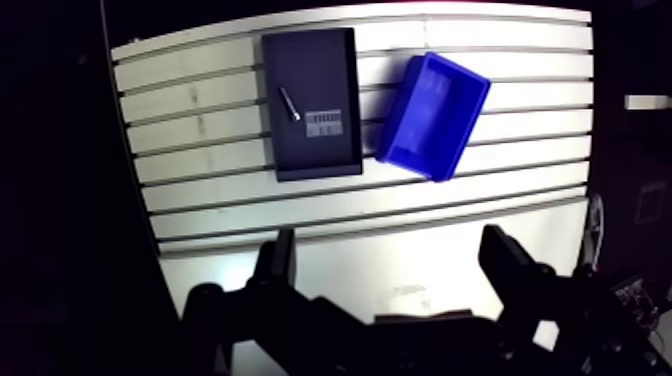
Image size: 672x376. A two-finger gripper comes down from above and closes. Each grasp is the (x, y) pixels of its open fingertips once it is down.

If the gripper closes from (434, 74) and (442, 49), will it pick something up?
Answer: Yes

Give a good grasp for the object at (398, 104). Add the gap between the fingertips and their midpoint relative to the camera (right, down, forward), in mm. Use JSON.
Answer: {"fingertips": [[388, 96], [416, 109]], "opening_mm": 44, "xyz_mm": [110, -120, 503]}

